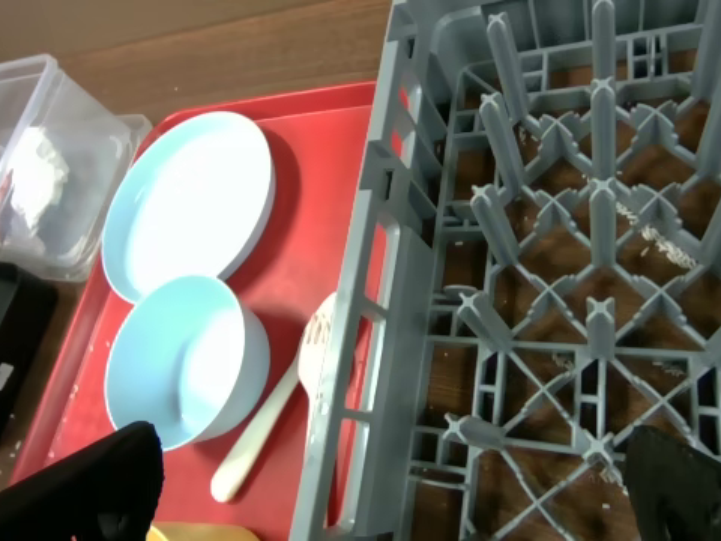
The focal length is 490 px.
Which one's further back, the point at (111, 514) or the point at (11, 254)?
The point at (11, 254).
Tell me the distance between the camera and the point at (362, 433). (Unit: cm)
23.2 centimetres.
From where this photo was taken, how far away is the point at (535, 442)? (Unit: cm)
24.0 centimetres.
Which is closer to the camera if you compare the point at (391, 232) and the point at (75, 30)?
The point at (391, 232).
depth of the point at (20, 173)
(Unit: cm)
42.4 centimetres.
